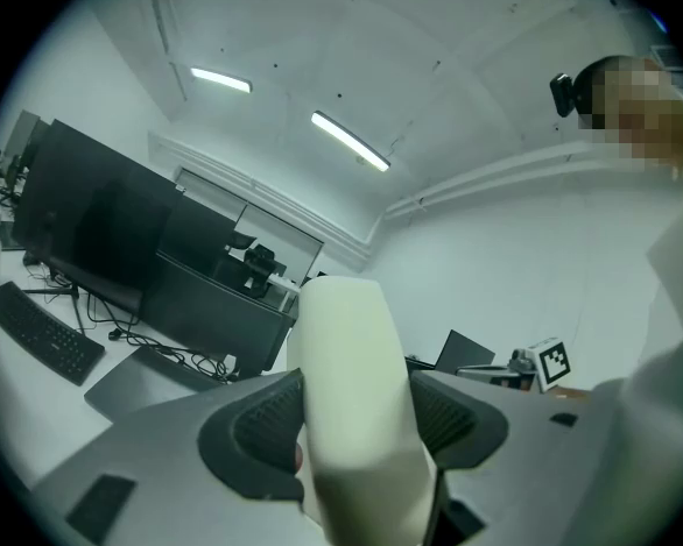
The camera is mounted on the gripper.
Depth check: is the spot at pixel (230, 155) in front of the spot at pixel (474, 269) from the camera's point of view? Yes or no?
no
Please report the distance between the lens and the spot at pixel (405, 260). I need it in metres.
2.74 m
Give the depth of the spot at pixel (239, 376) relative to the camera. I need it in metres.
0.48 m
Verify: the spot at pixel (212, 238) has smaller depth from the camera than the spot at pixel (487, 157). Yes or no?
yes
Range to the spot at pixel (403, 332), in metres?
2.03 m
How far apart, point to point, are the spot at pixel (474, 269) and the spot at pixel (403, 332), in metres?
1.12 m
